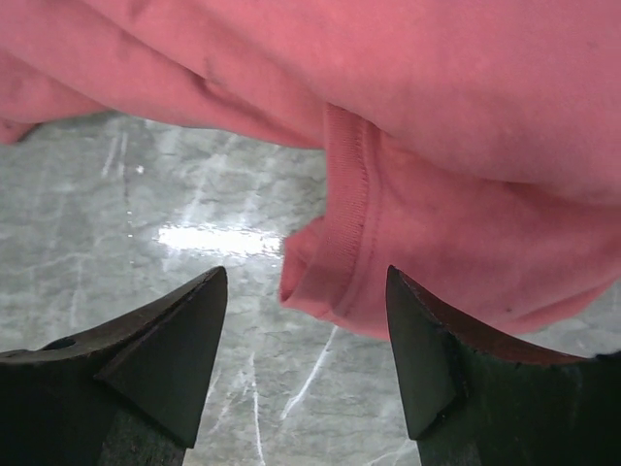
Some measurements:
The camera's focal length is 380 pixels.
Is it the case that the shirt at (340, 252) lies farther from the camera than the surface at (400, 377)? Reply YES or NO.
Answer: YES
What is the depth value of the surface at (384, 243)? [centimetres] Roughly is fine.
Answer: 16 cm or so.
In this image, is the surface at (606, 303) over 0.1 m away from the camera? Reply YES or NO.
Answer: YES
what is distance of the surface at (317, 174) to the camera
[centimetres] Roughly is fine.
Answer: The camera is 20 cm from the surface at (317, 174).
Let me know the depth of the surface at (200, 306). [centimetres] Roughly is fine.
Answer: Estimated at 12 cm.
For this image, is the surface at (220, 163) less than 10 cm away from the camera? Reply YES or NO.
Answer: NO
